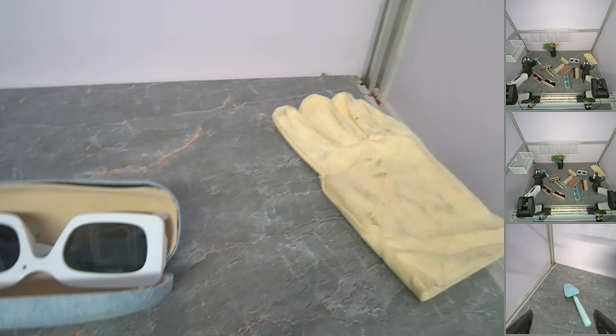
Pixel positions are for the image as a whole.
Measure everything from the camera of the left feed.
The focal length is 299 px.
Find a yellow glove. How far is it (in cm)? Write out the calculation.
Position in the image: (400, 187)
Endpoints: (308, 97), (476, 272)
Span in pixels = sqrt((476 - 308)^2 + (272 - 97)^2) = 243 px
Physical span: about 25.0 cm
Depth = focal length * physical span / span in pixels = 299 * 25.0 / 243 = 30.8 cm
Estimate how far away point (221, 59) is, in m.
0.39
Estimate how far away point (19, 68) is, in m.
0.35
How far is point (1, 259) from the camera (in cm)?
18.5
